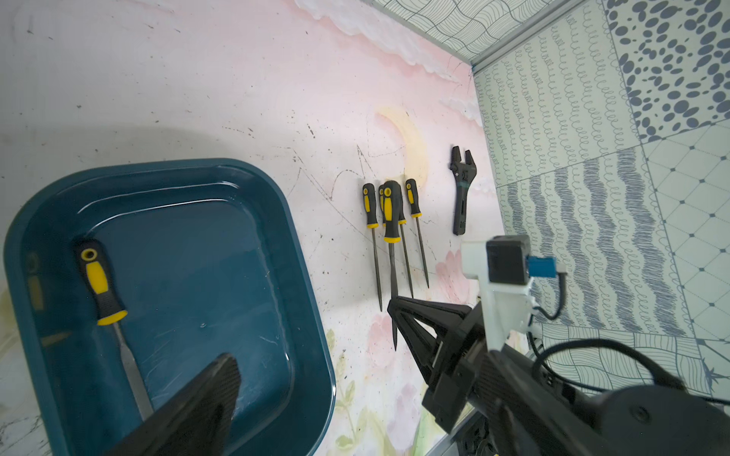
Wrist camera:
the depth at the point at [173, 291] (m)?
0.227 m or so.

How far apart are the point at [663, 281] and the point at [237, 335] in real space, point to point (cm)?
I'd say 76.1 cm.

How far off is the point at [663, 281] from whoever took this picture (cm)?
Maybe 50.4 cm.

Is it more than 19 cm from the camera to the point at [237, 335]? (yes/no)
yes

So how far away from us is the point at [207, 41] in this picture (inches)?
Depth: 11.2 in.

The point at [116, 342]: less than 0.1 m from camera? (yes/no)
no

